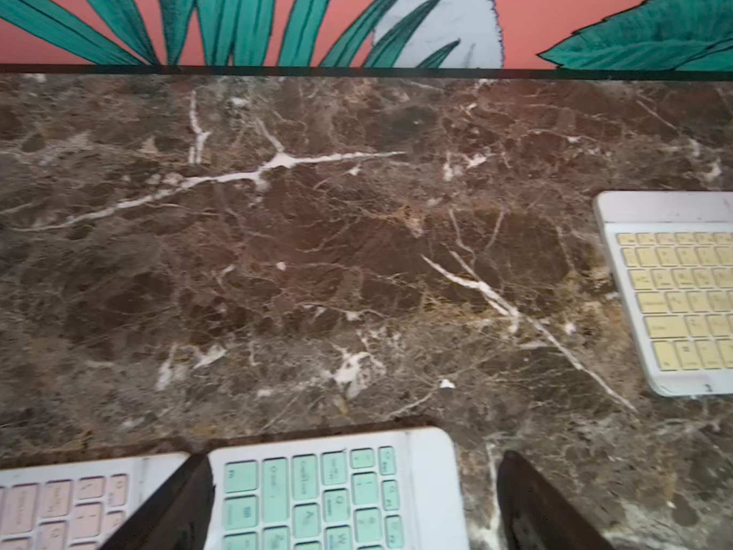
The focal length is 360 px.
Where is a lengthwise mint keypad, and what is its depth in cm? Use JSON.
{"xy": [315, 541], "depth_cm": 19.9}
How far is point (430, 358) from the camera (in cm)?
24.4
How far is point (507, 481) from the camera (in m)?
0.091
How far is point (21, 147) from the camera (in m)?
0.279
